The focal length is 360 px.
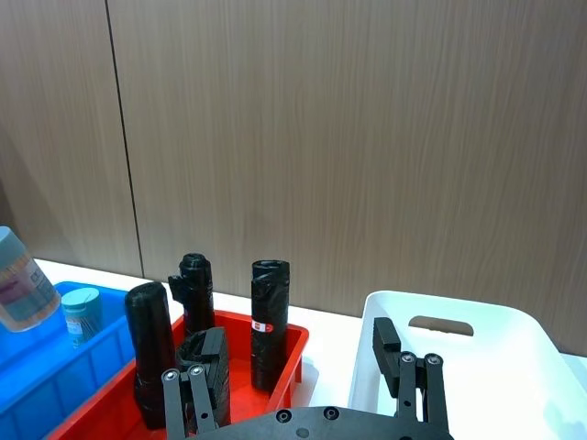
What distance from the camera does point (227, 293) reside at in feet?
2.259

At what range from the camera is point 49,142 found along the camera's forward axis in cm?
70.5

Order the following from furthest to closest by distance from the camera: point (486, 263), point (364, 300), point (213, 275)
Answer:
point (213, 275) > point (364, 300) > point (486, 263)

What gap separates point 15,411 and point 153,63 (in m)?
0.512

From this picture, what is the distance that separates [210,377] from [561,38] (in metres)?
0.519

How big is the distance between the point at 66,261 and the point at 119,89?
1.352 ft

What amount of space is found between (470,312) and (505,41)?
1.092ft

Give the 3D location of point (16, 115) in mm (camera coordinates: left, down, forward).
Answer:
(546, -207, 708)

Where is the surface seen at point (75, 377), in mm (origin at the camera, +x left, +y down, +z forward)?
(250, 181, 414)

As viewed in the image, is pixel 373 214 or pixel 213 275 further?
pixel 213 275

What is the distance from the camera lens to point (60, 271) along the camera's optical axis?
76.3 centimetres

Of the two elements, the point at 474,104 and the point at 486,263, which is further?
the point at 486,263

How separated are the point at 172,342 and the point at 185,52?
1.453 ft

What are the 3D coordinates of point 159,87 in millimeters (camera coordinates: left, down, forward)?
(224, -225, 605)

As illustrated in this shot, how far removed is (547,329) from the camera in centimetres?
52.3

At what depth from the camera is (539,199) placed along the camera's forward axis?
1.551 ft

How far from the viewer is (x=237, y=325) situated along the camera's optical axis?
48.7cm

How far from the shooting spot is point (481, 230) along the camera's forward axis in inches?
20.06

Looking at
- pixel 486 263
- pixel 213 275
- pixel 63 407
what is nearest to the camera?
pixel 63 407

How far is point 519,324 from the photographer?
41.9 cm

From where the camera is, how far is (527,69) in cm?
43.5

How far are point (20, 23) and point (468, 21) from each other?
738 millimetres

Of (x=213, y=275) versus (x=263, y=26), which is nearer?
(x=263, y=26)
